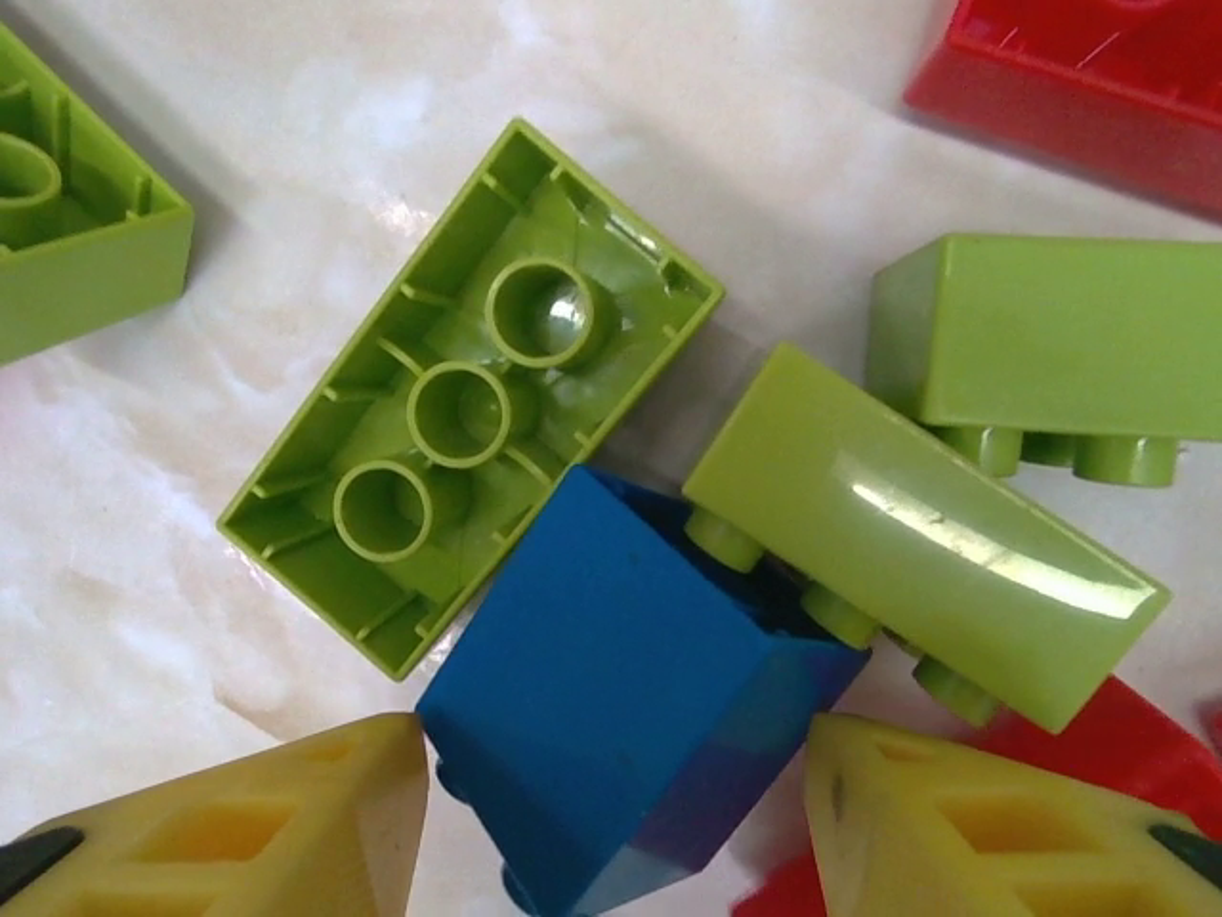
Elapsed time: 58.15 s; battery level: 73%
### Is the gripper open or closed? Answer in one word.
Open

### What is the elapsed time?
The elapsed time is 58.15 s.

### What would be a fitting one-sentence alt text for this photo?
Yellow gripper fingers on either side of a blue toy brick, with lime green and red bricks scattered on a pale marbled surface.

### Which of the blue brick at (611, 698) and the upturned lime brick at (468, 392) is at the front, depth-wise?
blue brick

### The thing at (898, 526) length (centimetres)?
4.3

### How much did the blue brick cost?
The photo can't tell us what the blue brick cost.

